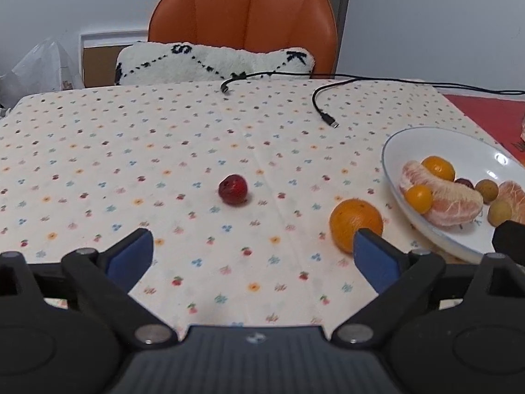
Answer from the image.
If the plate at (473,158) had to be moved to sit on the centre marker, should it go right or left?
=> Left.
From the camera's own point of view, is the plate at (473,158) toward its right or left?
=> Right.
